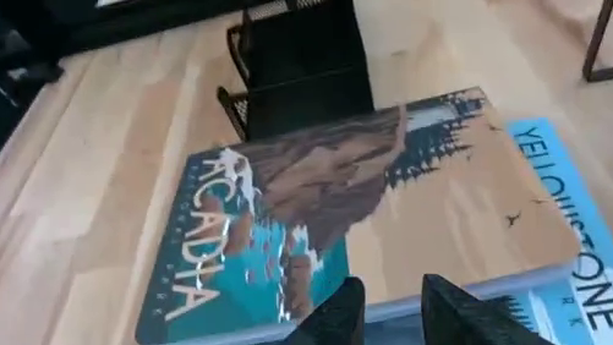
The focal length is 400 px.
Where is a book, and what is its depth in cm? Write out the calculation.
Location: (392, 195)
Edges: (155, 267), (538, 179)
Apparent span = √((538 - 155)² + (267 - 179)²) = 393 px
Physical span ≈ 21.1 cm
Distance from the camera = focal length × physical span / apparent span = 400 × 21.1 / 393 = 21.5 cm
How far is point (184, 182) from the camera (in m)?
0.259
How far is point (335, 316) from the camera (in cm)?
7.8
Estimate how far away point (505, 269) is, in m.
0.176
